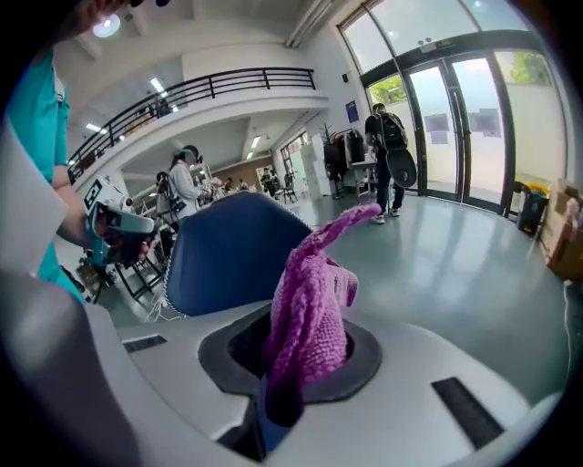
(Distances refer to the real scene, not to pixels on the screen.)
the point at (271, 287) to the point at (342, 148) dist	326 centimetres
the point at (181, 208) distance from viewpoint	110 centimetres
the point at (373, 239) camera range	143 centimetres
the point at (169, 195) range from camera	105 centimetres
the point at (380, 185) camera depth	153 centimetres
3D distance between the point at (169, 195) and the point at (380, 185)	238 centimetres
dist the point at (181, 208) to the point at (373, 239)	203 centimetres
